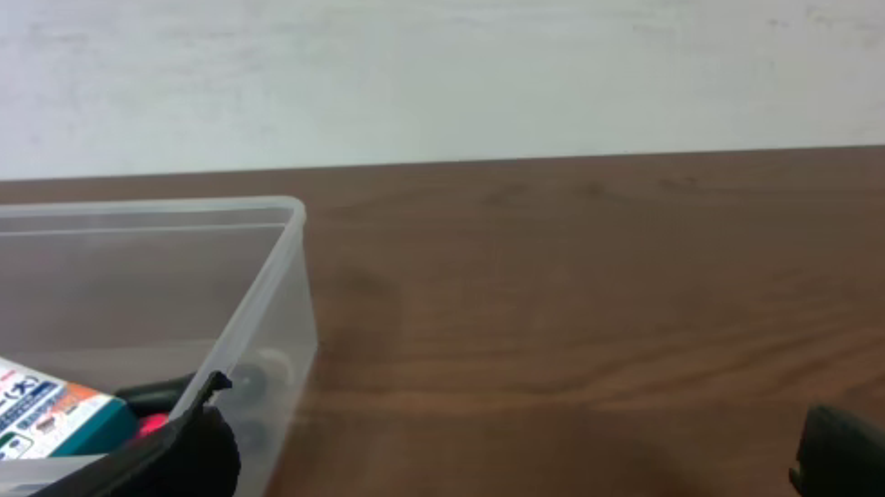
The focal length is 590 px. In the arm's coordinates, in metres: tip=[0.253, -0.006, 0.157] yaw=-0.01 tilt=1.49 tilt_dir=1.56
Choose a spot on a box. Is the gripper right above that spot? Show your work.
Box: at (124, 294)
Spot straight below the gripper: below the image
Gap right in the image ≈ -0.244 m
Gap up in the image ≈ 0.230 m
Image right, in the arm's axes = (cos(yaw), sin(yaw)) = (cos(-0.01), sin(-0.01)) = (1.000, -0.010)
Image up, in the arm's axes = (-sin(yaw), cos(yaw)) = (0.010, 1.000)
Move = gap right × image right + gap up × image up = -0.244 × (1.000, -0.010) + 0.230 × (0.010, 1.000) = (-0.242, 0.232) m
Goal = tip + move = (0.253, -0.006) + (-0.242, 0.232) = (0.011, 0.226) m
Length of the move = √((-0.242)² + 0.232²) = 0.335 m
Lined up (within 0.02 m)? 0.335 ≥ 0.02, so no
